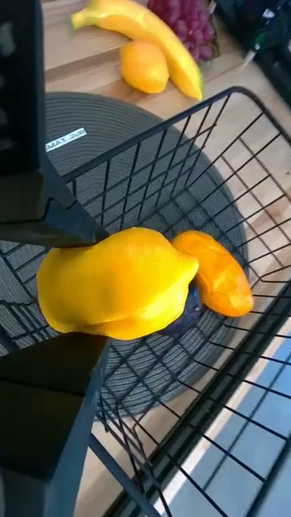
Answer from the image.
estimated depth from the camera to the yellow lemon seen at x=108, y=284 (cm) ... 9.1
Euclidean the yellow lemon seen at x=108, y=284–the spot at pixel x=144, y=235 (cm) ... 2.2
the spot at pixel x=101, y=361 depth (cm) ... 8.3
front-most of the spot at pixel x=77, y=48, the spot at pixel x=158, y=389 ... spot at pixel x=158, y=389
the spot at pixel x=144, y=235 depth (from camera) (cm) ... 9.5
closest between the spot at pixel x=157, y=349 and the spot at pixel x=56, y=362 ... spot at pixel x=56, y=362
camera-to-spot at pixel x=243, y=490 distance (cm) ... 27.1
